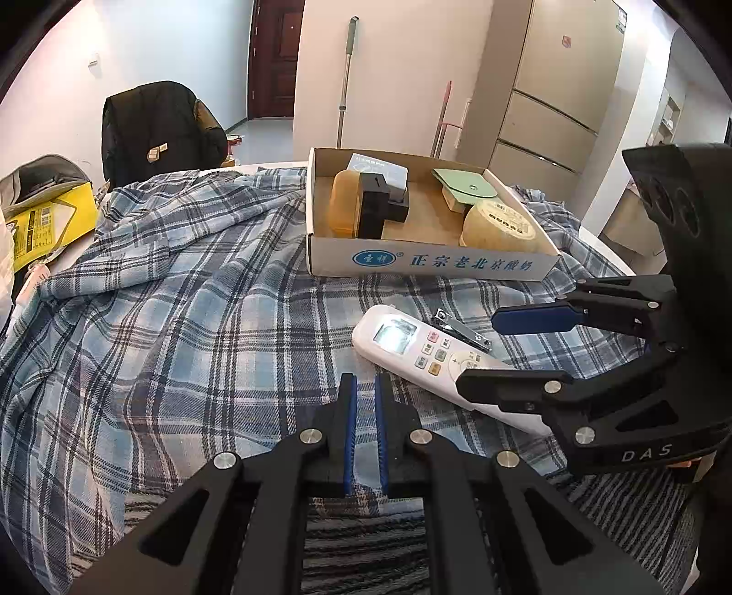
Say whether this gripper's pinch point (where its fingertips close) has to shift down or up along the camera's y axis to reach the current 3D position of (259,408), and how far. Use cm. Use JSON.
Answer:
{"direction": "down", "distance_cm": 2.0}

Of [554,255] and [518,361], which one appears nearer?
[518,361]

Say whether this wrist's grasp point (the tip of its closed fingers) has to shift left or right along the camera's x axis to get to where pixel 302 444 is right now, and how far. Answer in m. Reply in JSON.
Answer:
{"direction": "left", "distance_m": 0.019}

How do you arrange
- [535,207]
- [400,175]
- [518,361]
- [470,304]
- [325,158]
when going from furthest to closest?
[535,207], [325,158], [400,175], [470,304], [518,361]

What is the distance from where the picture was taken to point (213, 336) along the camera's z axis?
166 millimetres

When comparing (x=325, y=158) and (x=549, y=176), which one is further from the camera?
(x=549, y=176)

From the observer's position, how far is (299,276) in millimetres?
211

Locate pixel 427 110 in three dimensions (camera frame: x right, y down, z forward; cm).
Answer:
(33.5, -107.6, 122.6)

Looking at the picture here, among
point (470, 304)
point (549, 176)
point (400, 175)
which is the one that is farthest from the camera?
point (549, 176)

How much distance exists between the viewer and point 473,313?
0.214 meters

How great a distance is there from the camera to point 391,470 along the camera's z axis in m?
0.070

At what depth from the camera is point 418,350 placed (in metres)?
0.163

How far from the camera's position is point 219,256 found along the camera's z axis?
21.8cm

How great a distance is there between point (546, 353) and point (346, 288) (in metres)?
0.173

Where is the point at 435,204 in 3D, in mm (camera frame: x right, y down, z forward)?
(83, -125, 315)

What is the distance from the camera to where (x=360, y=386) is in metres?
0.161

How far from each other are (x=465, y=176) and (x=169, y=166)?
1249 millimetres

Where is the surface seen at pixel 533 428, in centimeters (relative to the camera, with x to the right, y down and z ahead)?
(10.3, 7.3, 13.9)

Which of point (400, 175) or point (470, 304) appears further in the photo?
point (400, 175)

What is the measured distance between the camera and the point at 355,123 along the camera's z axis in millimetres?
1286

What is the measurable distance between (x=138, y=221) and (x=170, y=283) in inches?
4.66

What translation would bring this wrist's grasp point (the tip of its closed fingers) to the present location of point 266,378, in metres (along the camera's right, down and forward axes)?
(-0.058, 0.006, 0.024)

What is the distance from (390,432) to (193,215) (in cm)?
27.6

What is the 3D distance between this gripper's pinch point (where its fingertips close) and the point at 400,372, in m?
0.033

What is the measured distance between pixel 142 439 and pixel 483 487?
16.6 centimetres

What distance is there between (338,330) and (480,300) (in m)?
0.121

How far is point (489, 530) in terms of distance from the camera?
0.053 meters
